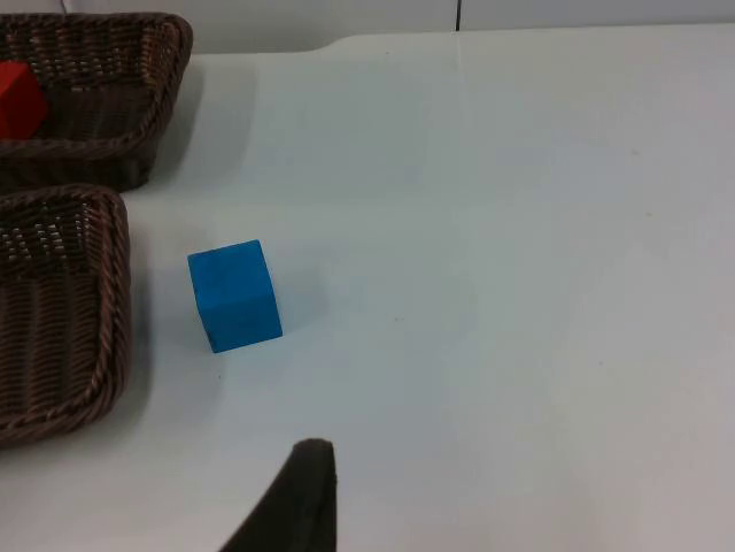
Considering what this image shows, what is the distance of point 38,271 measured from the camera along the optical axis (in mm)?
506

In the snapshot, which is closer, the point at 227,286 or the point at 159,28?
the point at 227,286

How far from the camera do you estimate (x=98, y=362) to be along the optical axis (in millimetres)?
396

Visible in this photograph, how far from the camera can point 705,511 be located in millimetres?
392

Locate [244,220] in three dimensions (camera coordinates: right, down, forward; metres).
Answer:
(-0.097, -0.060, 0.556)

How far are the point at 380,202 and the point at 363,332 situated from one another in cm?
13.2

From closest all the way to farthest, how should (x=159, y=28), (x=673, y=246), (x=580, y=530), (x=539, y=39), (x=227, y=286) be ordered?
(x=580, y=530) < (x=227, y=286) < (x=673, y=246) < (x=159, y=28) < (x=539, y=39)

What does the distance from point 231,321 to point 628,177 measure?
1.124 ft

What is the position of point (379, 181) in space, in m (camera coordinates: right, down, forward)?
(0.011, -0.095, 0.582)

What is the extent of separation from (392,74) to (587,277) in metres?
0.299

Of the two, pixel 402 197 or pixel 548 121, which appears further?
pixel 548 121

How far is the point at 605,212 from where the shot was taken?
548mm

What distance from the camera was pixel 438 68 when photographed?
684 mm

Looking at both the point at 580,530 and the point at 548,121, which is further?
the point at 548,121

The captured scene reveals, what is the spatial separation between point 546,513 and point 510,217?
23.9 cm

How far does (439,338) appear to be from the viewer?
475mm

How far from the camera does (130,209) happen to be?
569 millimetres

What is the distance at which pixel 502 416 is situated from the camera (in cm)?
43.5

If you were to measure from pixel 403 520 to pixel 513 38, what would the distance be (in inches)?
20.37

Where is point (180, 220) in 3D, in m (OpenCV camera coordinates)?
(-0.147, -0.060, 0.559)

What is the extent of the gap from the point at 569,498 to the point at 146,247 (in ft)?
1.153

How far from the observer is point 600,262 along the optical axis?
51.5 centimetres

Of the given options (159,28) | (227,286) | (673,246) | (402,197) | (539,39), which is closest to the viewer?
(227,286)
